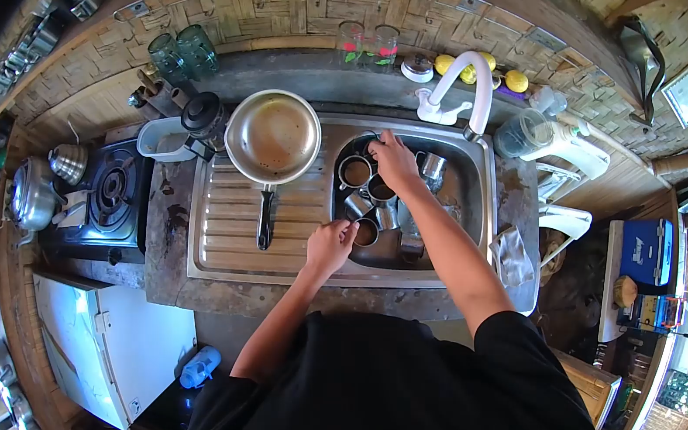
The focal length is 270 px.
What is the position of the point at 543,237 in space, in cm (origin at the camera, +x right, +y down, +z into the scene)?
(115.3, 10.5, 123.6)

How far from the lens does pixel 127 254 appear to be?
2.490 ft

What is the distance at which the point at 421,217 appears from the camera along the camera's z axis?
0.438m

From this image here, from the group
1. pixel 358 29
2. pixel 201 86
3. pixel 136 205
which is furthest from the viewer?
pixel 136 205

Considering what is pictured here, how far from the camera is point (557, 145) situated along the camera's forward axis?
23.72 inches

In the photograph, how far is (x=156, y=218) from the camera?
0.552 meters

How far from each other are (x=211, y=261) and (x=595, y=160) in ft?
3.972

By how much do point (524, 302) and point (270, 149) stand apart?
75.4cm

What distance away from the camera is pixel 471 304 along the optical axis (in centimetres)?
32.0

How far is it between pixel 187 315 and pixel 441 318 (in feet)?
4.194

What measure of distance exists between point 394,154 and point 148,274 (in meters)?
0.654

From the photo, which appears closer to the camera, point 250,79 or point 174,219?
point 250,79

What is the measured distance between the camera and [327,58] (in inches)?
19.28

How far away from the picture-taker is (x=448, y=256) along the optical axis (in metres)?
0.383

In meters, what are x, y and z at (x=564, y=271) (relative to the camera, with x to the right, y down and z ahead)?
(1.615, 0.375, 1.442)

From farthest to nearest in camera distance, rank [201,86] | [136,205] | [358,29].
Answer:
[136,205] → [201,86] → [358,29]

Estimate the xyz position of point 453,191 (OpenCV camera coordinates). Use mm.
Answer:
(292, -68, 676)

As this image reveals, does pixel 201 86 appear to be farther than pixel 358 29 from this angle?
Yes

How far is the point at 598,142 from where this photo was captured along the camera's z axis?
23.04 inches

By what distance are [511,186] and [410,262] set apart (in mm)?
341

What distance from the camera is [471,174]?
0.640 meters

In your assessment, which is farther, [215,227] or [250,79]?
[215,227]

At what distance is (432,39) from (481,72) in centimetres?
26.9
